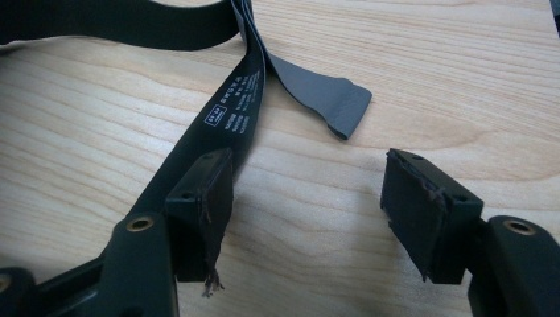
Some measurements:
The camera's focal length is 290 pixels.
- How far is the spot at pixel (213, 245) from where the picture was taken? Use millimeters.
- Roughly 72 mm.
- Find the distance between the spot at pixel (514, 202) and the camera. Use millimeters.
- Approximately 109 mm.
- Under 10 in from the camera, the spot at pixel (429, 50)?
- Yes
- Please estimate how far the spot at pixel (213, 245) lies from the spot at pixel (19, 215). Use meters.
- Looks like 0.087 m.
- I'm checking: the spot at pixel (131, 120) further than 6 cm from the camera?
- Yes
